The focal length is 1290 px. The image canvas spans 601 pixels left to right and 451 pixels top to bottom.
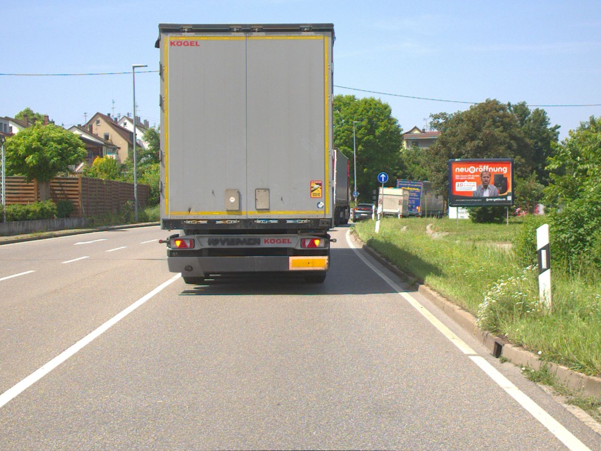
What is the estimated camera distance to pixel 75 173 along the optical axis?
187ft

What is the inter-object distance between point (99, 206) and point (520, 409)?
4836 centimetres

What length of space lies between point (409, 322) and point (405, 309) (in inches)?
66.4

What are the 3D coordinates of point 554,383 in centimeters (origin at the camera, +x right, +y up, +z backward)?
(205, -127, -1040)

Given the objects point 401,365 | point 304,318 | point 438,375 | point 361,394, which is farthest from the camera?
point 304,318

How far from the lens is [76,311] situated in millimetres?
16461

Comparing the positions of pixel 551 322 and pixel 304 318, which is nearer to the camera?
pixel 551 322

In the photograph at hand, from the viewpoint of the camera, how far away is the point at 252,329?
14.5 metres

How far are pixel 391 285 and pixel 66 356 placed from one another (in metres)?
9.85

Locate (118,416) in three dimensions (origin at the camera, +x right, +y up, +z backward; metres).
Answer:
(-1.25, -1.30, -8.84)

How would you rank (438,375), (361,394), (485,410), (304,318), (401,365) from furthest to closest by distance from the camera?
(304,318)
(401,365)
(438,375)
(361,394)
(485,410)

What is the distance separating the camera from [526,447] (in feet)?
25.8

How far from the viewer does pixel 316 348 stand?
12.7 metres

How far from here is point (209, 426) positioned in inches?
337

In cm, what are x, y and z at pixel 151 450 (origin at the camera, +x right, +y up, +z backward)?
(-90, -135, -777)

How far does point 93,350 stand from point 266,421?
405 cm

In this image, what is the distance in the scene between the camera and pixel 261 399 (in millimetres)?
9581

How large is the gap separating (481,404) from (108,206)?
164 ft

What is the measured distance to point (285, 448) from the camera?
25.7 feet

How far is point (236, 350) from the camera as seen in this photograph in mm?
12516

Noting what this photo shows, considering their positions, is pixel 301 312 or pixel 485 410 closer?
pixel 485 410

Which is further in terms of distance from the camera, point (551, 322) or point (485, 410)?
point (551, 322)

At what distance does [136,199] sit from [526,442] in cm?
5851
